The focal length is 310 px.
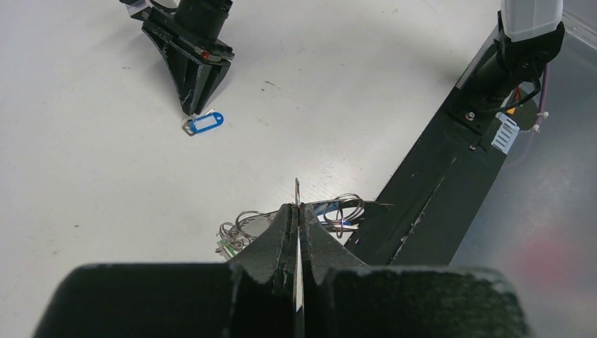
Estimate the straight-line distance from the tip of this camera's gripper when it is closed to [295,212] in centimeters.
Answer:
2.1

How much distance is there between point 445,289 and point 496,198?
0.508 metres

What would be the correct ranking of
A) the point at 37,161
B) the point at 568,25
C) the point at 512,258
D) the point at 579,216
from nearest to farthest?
the point at 37,161 → the point at 512,258 → the point at 579,216 → the point at 568,25

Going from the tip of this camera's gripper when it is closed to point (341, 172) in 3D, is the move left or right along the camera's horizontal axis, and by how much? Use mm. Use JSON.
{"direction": "right", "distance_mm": 57}

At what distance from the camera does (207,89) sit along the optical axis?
1.362 ft

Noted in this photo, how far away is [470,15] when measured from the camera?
0.590 meters

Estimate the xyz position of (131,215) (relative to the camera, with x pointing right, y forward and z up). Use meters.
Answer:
(-0.215, 0.380, -0.055)

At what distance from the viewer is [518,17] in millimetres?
366

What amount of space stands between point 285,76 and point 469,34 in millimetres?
369

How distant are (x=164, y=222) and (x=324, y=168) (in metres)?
0.223

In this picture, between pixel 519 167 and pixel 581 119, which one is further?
pixel 581 119

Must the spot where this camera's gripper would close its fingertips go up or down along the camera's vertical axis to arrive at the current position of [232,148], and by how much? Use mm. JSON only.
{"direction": "up", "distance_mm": 50}

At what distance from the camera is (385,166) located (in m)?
0.450

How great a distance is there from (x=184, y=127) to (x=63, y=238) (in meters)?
0.197

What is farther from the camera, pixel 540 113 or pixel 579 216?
pixel 540 113

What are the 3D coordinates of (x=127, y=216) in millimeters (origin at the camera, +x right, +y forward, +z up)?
(-219, 379, -56)

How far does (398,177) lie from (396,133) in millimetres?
71

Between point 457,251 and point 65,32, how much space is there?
0.664 meters

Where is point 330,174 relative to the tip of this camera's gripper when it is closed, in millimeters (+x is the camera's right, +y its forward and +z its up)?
(40, 284, 15)

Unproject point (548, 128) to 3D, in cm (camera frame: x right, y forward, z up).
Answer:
(42.1, 51.9, 7.4)

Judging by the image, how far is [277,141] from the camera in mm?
441

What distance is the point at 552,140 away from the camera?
510 millimetres

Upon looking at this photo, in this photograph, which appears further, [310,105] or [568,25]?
[568,25]

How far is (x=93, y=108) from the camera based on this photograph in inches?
16.67

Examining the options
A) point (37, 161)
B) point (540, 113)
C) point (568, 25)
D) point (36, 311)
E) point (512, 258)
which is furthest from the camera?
point (568, 25)

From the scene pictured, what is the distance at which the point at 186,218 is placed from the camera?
1.271ft

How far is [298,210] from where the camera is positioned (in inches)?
5.21
